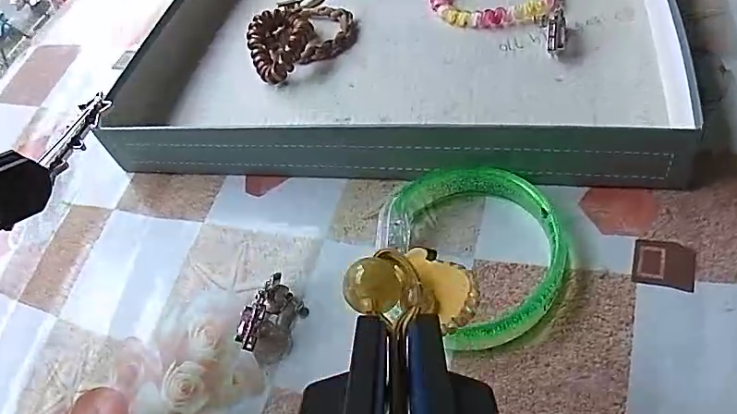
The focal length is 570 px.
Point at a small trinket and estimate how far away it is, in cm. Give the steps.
Location: (265, 329)
Endpoints: (250, 351), (293, 293)
Span in the image = √((293 − 250)² + (351 − 293)²) = 72 px
Physical span ≈ 2.9 cm
Depth = focal length × physical span / span in the image = 570 × 2.9 / 72 = 23.0 cm
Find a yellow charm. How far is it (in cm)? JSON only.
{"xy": [454, 292], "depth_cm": 13.3}
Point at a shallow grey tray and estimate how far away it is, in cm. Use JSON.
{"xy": [424, 96], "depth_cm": 27.4}
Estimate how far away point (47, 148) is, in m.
0.320
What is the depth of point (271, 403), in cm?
19.9
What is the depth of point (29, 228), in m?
0.284
